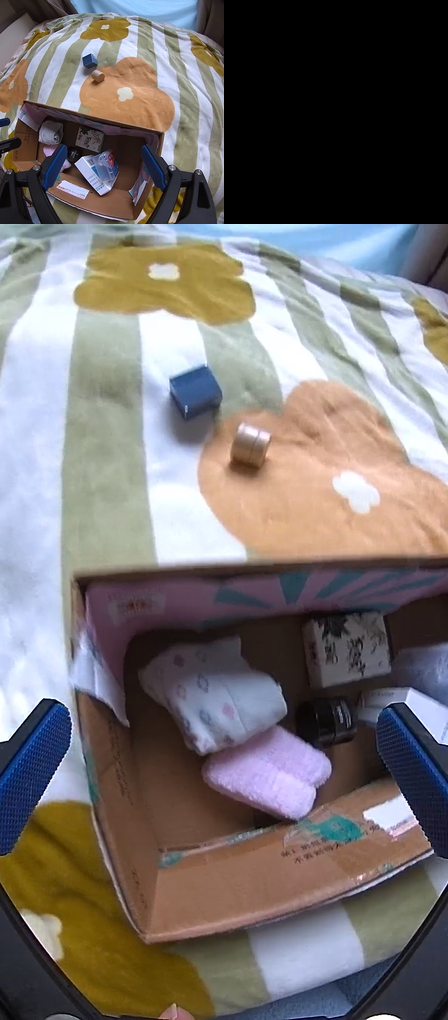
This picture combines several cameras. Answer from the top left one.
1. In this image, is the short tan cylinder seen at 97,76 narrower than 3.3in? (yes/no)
yes
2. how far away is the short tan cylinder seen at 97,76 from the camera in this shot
The depth is 28.2cm.
